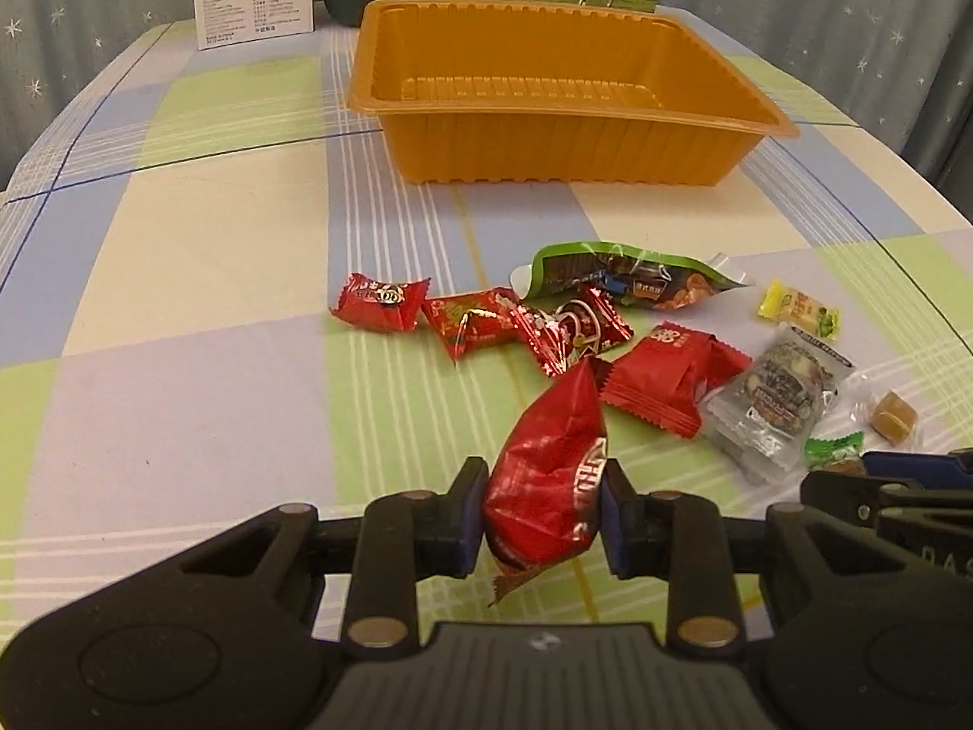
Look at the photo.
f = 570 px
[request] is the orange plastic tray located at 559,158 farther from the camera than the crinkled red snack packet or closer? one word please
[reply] farther
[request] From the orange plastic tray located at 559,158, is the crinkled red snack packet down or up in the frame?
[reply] down
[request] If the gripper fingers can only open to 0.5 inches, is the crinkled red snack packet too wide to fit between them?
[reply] yes
